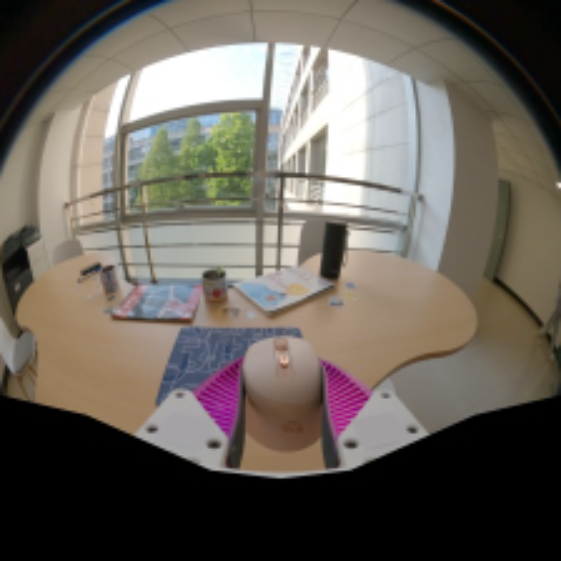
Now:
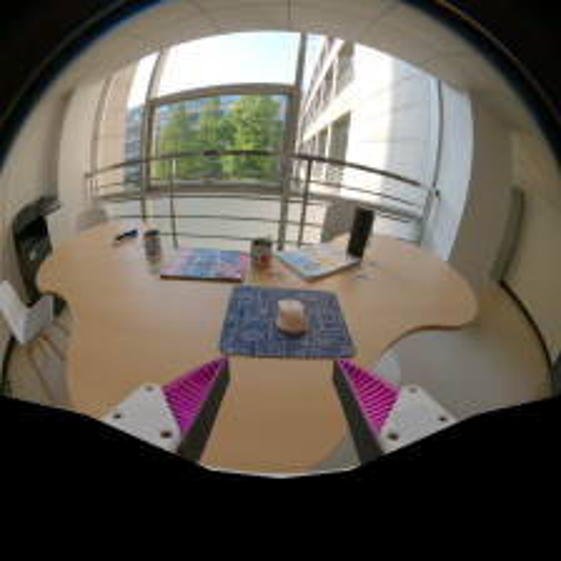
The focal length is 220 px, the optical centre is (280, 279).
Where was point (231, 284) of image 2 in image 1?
[180, 325]
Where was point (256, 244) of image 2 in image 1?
[207, 276]
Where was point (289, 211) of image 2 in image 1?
[264, 233]
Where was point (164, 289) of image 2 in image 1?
[113, 331]
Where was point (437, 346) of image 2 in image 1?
[434, 360]
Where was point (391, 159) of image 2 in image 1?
[371, 168]
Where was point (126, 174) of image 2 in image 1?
[104, 203]
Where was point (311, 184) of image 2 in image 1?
[290, 202]
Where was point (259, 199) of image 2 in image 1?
[233, 223]
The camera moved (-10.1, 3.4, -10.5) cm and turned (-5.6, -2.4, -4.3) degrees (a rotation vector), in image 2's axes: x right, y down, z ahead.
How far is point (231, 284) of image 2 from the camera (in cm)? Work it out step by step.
Match in image 1: (180, 325)
Lens distortion: too large to triangulate
Depth by eye ~ 65.3 cm
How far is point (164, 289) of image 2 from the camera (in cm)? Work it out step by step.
Match in image 1: (113, 331)
Lens distortion: too large to triangulate
Depth by eye ~ 59.3 cm
